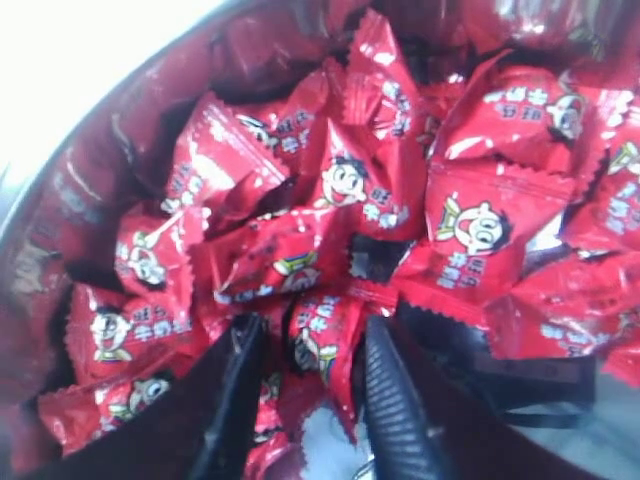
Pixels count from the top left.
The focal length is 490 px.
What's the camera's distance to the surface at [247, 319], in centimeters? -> 11.1 centimeters
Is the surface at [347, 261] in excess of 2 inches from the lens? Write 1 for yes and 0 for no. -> 1
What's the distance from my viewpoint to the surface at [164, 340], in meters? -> 0.124 meters
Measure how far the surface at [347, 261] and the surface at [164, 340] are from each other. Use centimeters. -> 5.0 centimeters
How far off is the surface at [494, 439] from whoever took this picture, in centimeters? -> 6.9 centimeters
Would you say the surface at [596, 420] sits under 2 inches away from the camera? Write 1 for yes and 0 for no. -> 0
